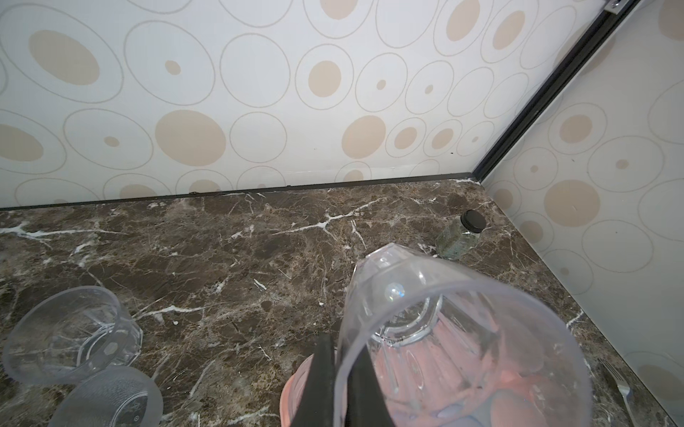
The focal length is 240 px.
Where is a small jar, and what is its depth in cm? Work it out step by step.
Pixel: (457, 239)
Endpoints: (450, 224), (472, 247)
Span in the image = √((472 − 450)² + (247 − 224)²) = 32 px
True span ≈ 5.8 cm
Depth = focal length × true span / span in the image = 240 × 5.8 / 32 = 43.5 cm
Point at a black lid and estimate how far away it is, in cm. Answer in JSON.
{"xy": [473, 221], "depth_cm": 43.2}
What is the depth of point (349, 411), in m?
0.07
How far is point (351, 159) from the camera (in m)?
0.57
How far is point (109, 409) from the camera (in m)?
0.26
